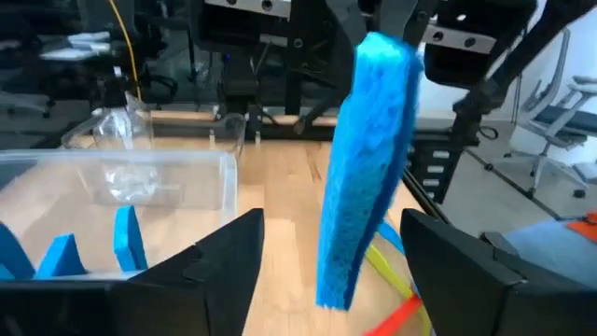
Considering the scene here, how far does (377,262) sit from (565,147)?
238.0 centimetres

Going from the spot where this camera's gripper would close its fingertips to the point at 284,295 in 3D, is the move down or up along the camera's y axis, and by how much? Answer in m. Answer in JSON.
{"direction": "down", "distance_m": 0.128}

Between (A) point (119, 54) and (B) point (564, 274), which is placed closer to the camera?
(B) point (564, 274)

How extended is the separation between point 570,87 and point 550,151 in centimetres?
46.1

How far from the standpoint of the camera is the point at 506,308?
54mm

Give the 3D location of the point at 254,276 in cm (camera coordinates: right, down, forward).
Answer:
(-1.5, 3.3, 9.4)

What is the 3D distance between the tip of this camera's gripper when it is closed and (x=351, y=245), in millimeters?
19

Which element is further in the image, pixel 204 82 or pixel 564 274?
pixel 204 82

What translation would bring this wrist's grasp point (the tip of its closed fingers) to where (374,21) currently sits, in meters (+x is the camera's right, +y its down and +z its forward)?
(0.030, -0.102, 0.055)

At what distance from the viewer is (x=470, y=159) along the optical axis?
2591mm

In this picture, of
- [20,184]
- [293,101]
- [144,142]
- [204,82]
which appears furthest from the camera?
[204,82]

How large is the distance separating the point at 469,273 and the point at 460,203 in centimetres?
215.7

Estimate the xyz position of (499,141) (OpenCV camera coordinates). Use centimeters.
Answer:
(189.5, -28.5, 285.8)

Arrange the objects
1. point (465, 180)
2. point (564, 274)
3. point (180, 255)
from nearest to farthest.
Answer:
point (180, 255) < point (564, 274) < point (465, 180)

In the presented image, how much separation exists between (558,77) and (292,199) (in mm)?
2461

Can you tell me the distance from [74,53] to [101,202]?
1.632 meters

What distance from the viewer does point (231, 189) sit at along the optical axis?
0.281 m

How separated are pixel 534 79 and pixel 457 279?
9.611 ft

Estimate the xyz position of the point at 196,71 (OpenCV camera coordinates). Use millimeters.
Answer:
(-1185, -1131, 3406)

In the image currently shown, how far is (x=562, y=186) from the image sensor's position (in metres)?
2.184

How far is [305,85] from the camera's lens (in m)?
1.342

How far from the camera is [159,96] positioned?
331.7 cm

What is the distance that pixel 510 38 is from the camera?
17.5cm

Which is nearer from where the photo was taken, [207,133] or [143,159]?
[143,159]

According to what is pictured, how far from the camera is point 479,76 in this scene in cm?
19.7

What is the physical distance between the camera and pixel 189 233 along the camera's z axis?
43.6 cm

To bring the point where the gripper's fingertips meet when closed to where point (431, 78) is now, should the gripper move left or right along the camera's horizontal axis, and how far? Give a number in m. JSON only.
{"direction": "right", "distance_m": 0.077}
